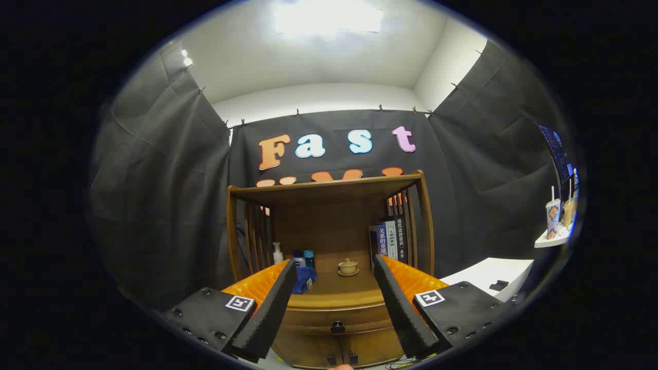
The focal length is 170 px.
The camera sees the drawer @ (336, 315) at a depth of 37.4 cm.
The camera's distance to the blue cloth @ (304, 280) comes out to 52.1 cm.
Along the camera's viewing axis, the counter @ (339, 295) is 46.4 cm out.
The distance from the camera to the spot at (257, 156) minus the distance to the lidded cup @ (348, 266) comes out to 100.7 cm.
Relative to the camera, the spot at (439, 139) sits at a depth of 156.1 cm.
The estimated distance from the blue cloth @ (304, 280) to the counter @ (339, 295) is 14.1 cm.
